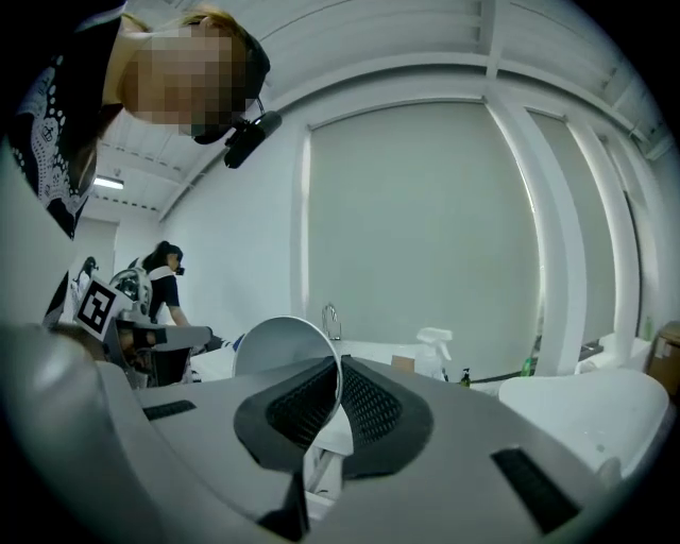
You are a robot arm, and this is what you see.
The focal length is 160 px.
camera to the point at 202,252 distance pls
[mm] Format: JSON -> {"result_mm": 1417}
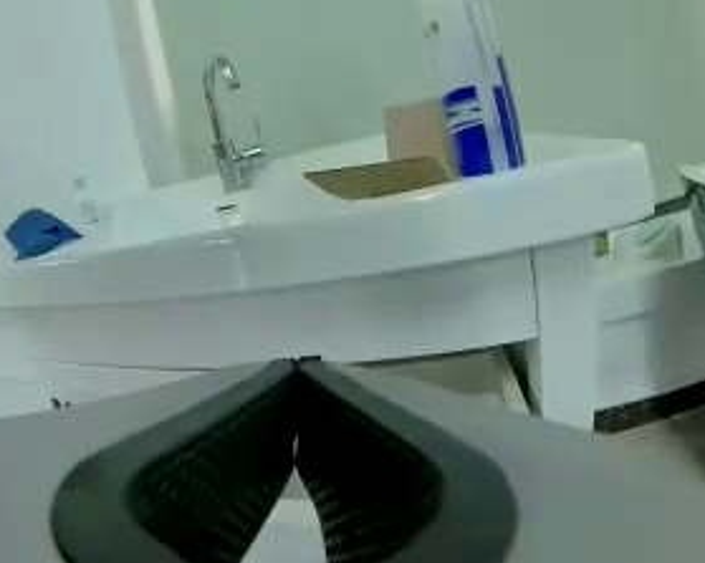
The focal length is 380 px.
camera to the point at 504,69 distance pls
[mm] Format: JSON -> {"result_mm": 278}
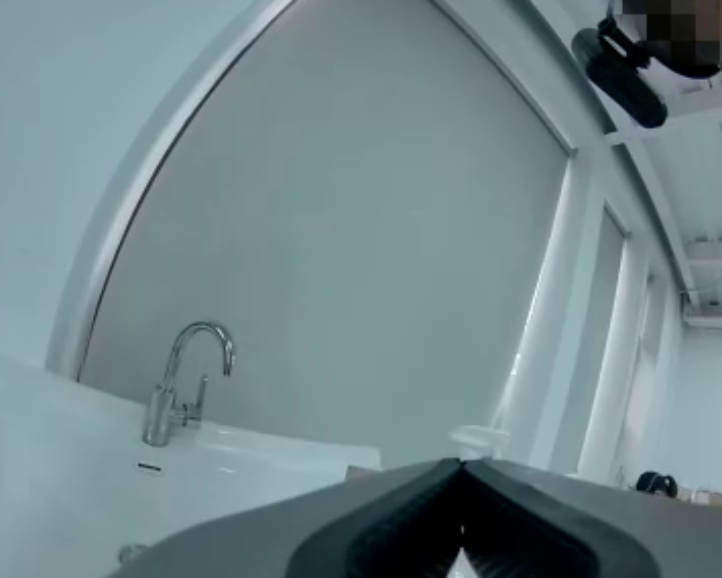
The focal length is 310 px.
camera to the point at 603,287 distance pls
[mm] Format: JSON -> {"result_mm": 1783}
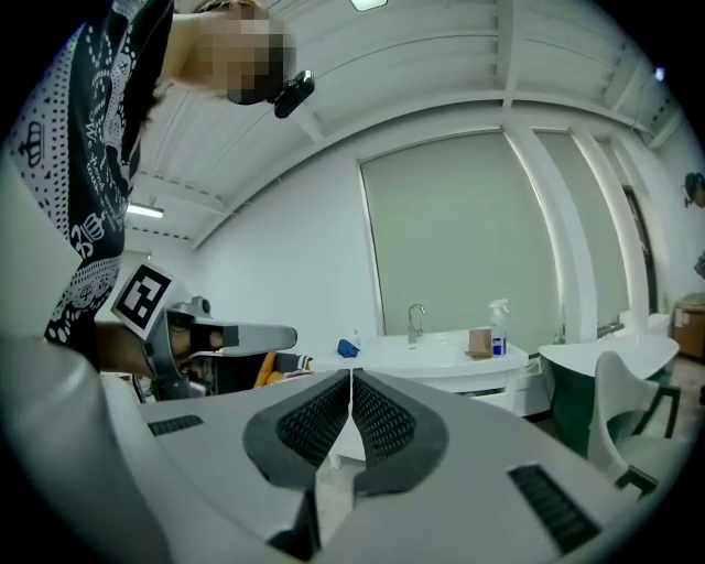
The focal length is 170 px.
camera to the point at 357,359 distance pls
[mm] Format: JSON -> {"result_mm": 925}
